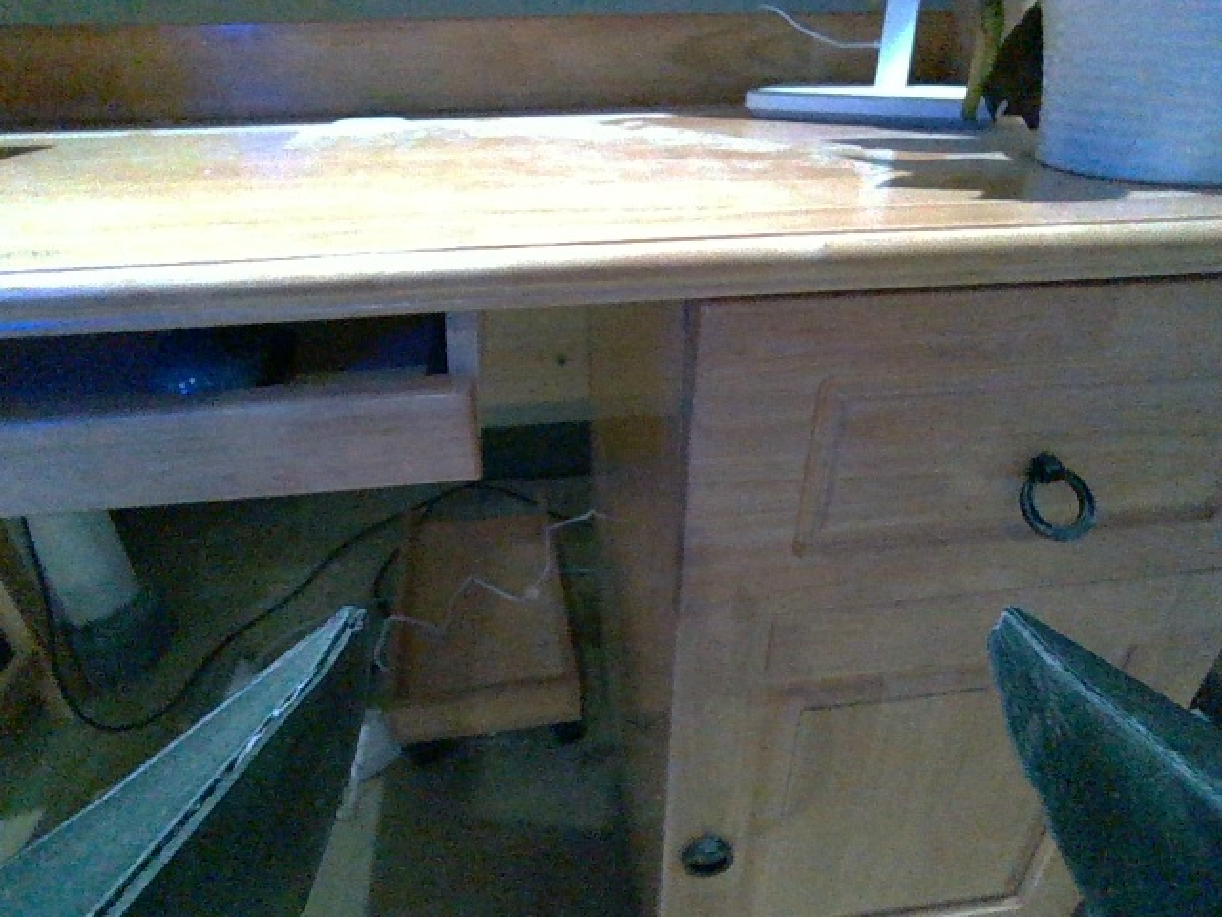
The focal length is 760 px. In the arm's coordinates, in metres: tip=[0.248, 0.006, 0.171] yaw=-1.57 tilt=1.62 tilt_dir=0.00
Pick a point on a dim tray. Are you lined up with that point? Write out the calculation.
Dim tray: at (231, 446)
Going straight down, the gripper lands at: (670, 718)
Error right in the picture ≈ -0.180 m
Error up in the picture ≈ 0.225 m
Picture right, in the arm's axes = (cos(yaw), sin(yaw)) = (cos(-1.57), sin(-1.57)) = (0.001, -1.000)
Picture up, in the arm's axes = (-sin(yaw), cos(yaw)) = (1.000, 0.001)
Move = error right × picture right + error up × picture up = -0.180 × (0.001, -1.000) + 0.225 × (1.000, 0.001) = (0.225, 0.180) m
Goal = tip + move = (0.248, 0.006) + (0.225, 0.180) = (0.473, 0.186) m
Length of the move = √(0.225² + 0.180²) = 0.288 m
Lined up (within 0.02 m)? 0.288 ≥ 0.02, so no
